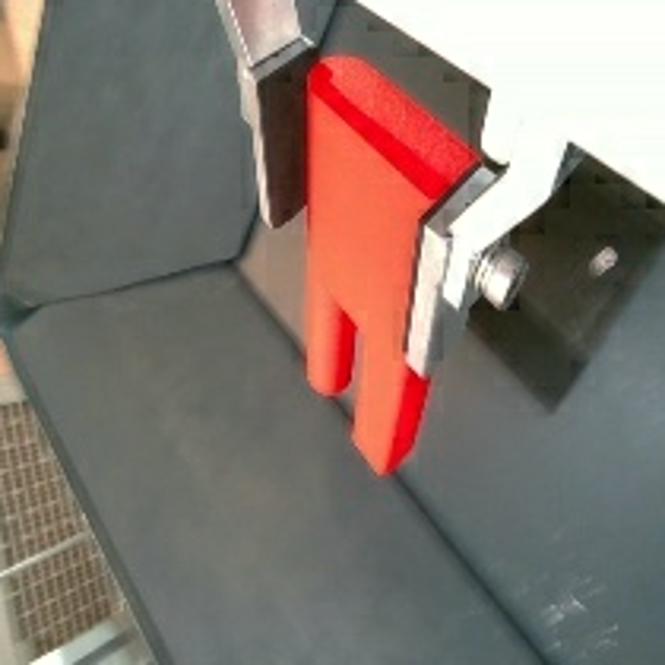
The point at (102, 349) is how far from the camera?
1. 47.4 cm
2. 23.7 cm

1. 47.4 cm

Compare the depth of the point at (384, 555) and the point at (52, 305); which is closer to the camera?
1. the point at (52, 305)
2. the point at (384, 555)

2. the point at (384, 555)

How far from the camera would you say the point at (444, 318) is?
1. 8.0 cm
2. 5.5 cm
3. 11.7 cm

3. 11.7 cm

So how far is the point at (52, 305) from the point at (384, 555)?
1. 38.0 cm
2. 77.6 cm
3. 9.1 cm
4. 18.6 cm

1. 38.0 cm

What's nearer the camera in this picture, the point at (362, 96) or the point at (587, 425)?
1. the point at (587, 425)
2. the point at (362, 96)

2. the point at (362, 96)

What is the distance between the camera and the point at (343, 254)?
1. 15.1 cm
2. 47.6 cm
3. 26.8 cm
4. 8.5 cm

1. 15.1 cm

